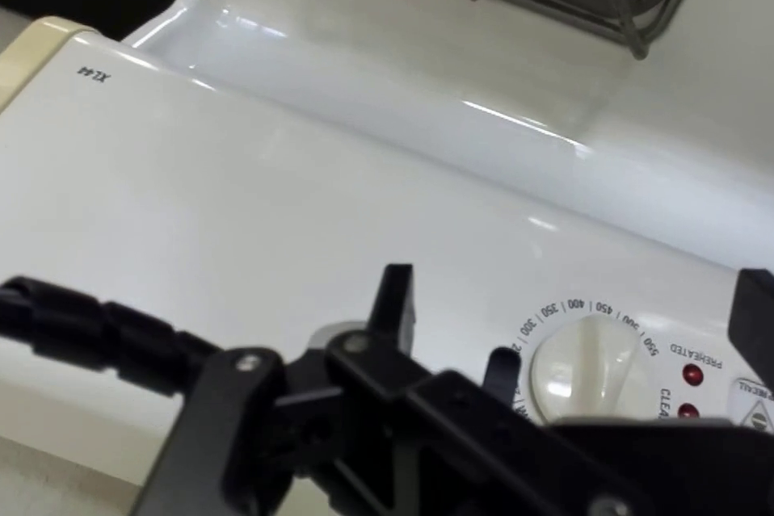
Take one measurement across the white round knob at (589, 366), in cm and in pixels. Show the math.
True size ≈ 4.5 cm
Endpoints: (530, 369), (638, 365)
Apparent size = √((638 − 530)² + (369 − 365)²) = 108 px
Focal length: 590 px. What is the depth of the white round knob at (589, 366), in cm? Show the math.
Distance = focal length × true size ÷ apparent size = 590 × 4.5 ÷ 108 = 24.6 cm
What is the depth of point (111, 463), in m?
0.244
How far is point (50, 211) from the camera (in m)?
0.238
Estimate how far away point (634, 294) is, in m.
0.269
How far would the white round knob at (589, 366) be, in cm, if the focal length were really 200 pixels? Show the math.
Distance = focal length × true size ÷ apparent size = 200 × 4.5 ÷ 108 = 8.3 cm
